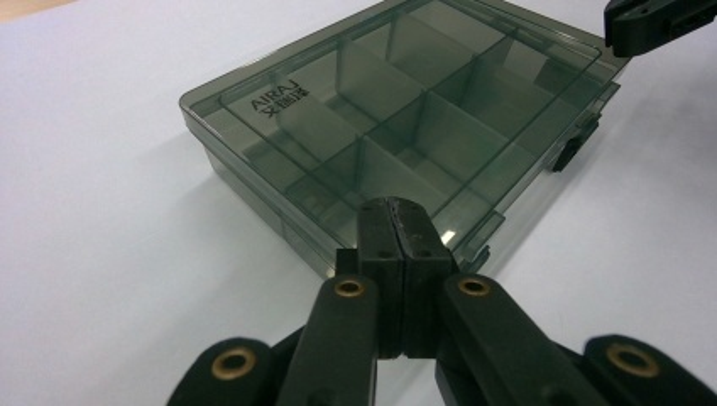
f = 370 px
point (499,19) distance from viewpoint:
0.232 m
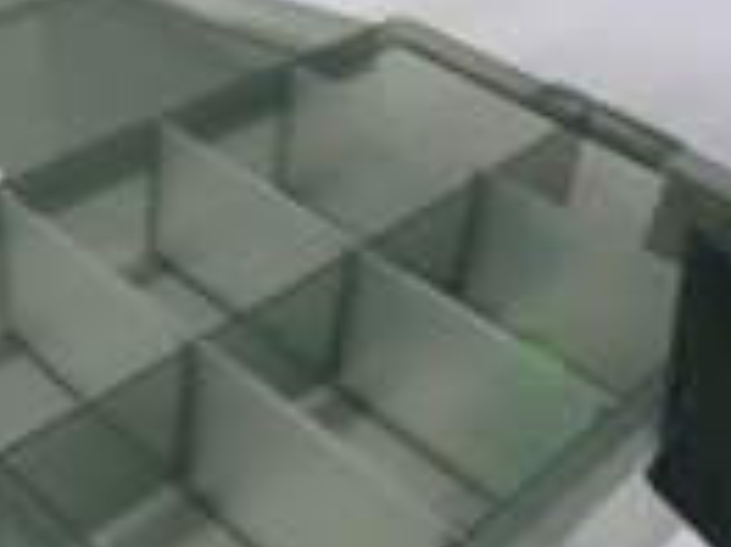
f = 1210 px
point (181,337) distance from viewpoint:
0.231 m
